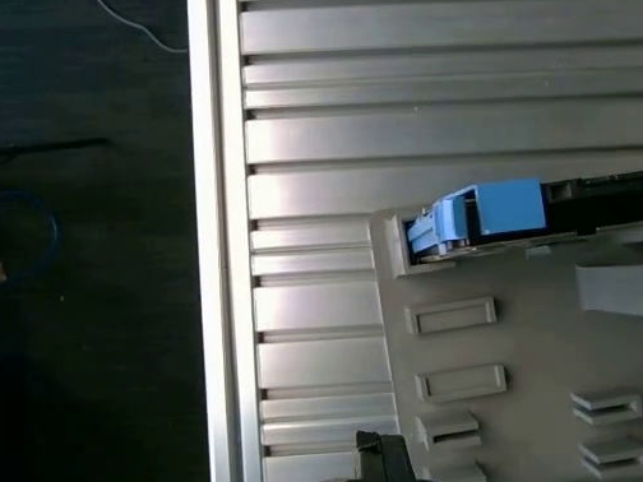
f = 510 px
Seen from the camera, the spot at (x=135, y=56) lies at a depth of 47.5 in.
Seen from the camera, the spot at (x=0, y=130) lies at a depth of 47.4 in.
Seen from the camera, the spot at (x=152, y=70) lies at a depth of 47.4 in.
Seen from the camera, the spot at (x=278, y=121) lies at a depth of 14.3 in.
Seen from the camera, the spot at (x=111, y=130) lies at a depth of 47.2 in.
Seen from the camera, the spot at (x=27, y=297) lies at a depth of 46.5 in.
